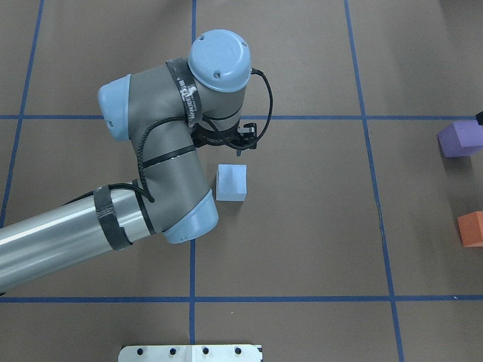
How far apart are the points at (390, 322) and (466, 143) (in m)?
0.41
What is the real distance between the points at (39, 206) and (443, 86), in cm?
98.2
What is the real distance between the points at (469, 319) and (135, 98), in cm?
77.0
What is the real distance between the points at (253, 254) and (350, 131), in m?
0.37
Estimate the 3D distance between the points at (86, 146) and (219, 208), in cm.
32.8
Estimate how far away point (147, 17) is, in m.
1.00
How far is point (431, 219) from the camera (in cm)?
82.2
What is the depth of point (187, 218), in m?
0.47
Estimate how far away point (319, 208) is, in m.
0.82
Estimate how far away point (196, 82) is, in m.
0.47
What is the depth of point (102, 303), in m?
0.75
